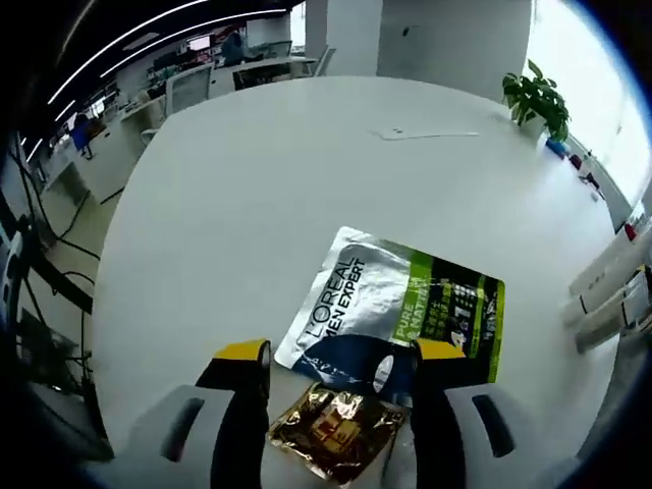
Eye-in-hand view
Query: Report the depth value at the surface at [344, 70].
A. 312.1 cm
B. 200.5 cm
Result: B. 200.5 cm
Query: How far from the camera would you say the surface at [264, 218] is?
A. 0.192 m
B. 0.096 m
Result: A. 0.192 m
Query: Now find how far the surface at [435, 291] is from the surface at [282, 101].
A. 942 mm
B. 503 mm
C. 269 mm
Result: B. 503 mm
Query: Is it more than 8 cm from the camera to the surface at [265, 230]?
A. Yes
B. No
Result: A. Yes
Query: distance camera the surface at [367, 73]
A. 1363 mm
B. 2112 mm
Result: B. 2112 mm
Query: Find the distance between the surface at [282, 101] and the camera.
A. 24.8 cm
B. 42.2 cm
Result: B. 42.2 cm
